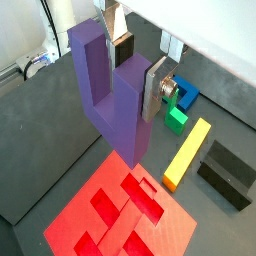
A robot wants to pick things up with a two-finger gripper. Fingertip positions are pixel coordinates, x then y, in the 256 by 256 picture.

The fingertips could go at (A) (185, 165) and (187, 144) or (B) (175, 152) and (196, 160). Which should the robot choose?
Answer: B

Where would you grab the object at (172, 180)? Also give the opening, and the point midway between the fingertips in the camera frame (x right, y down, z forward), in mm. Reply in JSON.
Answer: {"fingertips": [[178, 147], [195, 162]], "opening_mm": 58, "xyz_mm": [181, 57, 458]}

